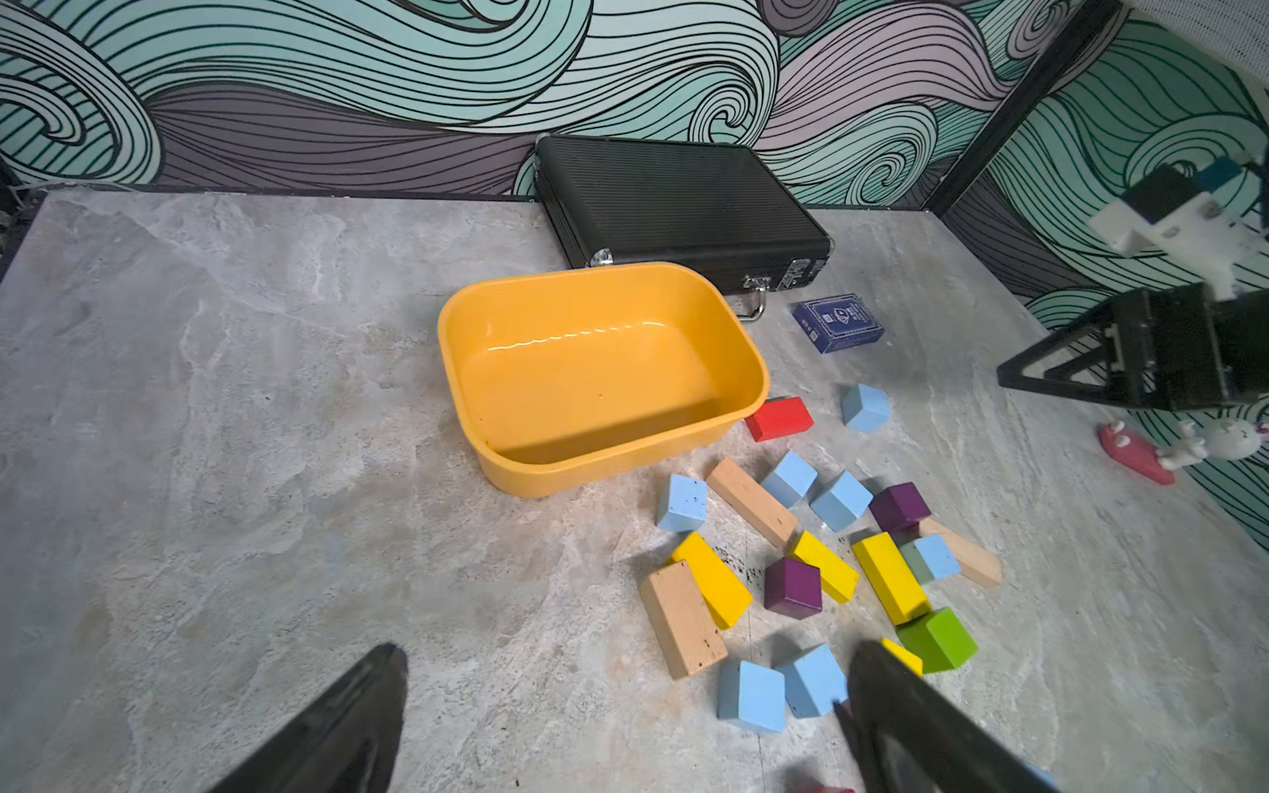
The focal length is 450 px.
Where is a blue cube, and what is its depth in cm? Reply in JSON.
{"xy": [751, 686], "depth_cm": 26.8}
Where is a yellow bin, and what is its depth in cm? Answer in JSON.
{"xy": [605, 367], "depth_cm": 41.0}
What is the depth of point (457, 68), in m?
0.45
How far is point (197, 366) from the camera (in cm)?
32.8
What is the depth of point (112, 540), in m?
0.26
